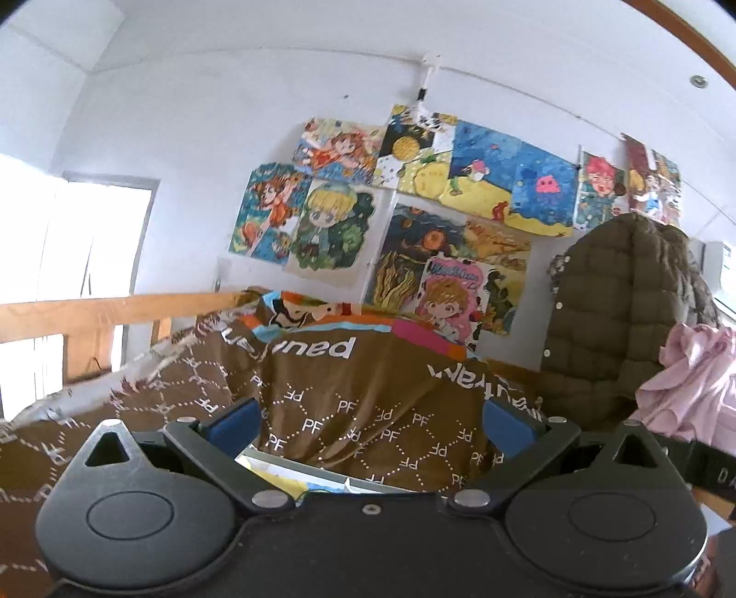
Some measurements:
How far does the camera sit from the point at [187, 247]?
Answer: Its depth is about 1260 millimeters.
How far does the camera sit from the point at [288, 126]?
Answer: Its depth is about 1197 millimeters.
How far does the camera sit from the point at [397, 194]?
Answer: Its depth is about 1181 millimeters.
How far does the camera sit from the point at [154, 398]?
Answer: Its depth is about 459 millimeters.
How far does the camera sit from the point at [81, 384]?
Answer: Its depth is about 374 millimeters.
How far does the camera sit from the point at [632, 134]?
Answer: Its depth is about 1072 millimeters.
